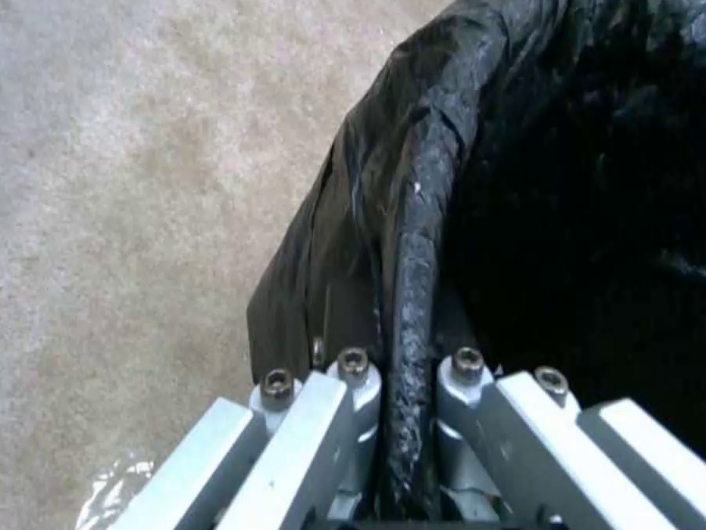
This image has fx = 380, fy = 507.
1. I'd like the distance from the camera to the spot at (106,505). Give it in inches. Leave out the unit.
12.3
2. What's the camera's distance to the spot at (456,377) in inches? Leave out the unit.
3.5
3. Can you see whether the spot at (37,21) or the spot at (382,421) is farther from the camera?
spot at (37,21)
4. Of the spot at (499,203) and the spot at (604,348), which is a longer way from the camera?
spot at (604,348)
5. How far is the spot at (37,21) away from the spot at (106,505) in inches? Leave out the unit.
16.6
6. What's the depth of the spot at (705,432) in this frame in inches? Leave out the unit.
8.1
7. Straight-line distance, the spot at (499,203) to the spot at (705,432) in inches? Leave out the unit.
5.8
